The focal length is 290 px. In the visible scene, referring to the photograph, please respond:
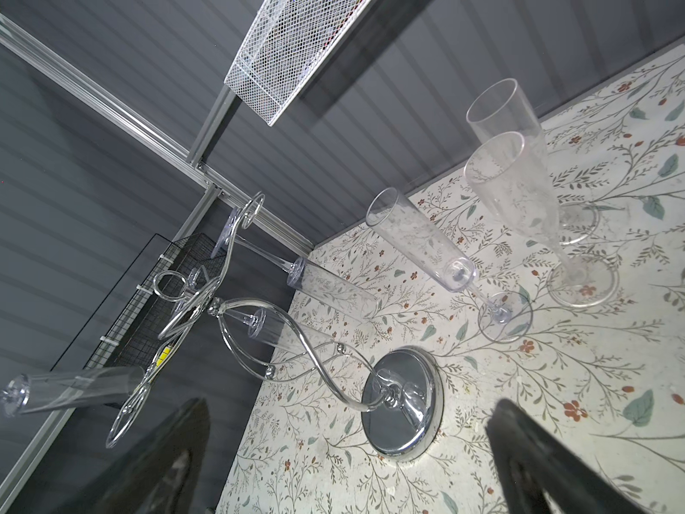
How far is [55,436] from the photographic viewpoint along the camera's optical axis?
580mm

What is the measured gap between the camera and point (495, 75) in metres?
0.510

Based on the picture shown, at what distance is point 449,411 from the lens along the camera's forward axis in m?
0.383

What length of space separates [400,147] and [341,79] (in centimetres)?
19.4

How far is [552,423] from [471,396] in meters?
0.092

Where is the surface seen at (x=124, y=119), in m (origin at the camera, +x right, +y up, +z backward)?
(-0.605, 0.360, -0.808)

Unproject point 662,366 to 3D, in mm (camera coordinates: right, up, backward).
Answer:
(290, -93, -254)

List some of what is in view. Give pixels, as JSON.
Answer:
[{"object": "wine glass rack", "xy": [402, 401]}]

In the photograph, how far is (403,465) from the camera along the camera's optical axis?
1.297 feet

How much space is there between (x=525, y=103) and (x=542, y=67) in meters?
0.310

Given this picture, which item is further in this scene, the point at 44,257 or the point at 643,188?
the point at 44,257

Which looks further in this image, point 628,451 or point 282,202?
point 282,202

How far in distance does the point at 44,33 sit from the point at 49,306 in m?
0.608

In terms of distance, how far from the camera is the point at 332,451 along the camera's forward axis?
0.505m

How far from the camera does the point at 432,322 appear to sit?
47.9cm

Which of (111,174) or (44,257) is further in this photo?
(111,174)

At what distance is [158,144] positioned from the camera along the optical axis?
0.849 meters

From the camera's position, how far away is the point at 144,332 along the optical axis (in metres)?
0.717
